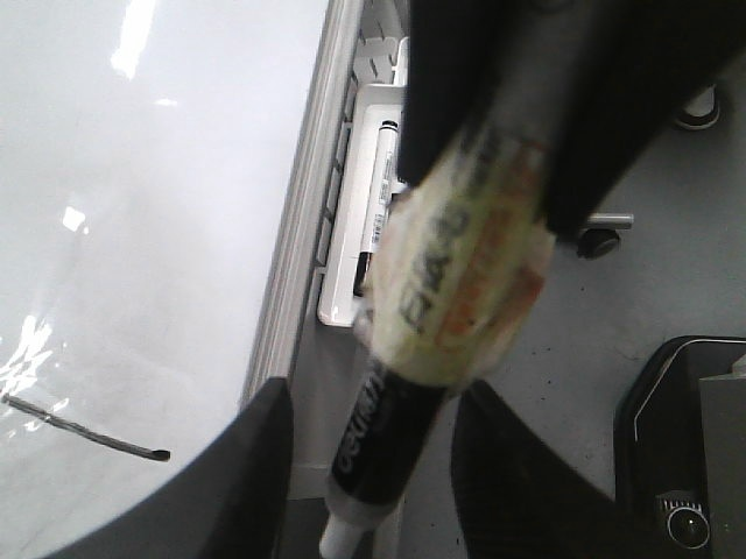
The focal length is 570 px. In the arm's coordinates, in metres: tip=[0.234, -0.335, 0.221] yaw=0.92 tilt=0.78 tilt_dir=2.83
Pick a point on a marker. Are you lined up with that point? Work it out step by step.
Marker: at (385, 165)
Spot straight below the gripper: (371, 419)
Gap right in the image ≈ -0.068 m (measured parallel to the ground, though from here the point appears right of the landing spot)
Gap up in the image ≈ 0.211 m
Image right, in the arm's axes = (cos(yaw), sin(yaw)) = (cos(0.92), sin(0.92)) = (0.606, 0.796)
Image up, in the arm's axes = (-sin(yaw), cos(yaw)) = (-0.796, 0.606)
Move = gap right × image right + gap up × image up = -0.068 × (0.606, 0.796) + 0.211 × (-0.796, 0.606) = (-0.209, 0.074) m
Target = tip + move = (0.234, -0.335) + (-0.209, 0.074) = (0.025, -0.261) m
Length of the move = √((-0.209)² + 0.074²) = 0.222 m
Lined up (within 0.02 m)? 0.222 ≥ 0.02, so no
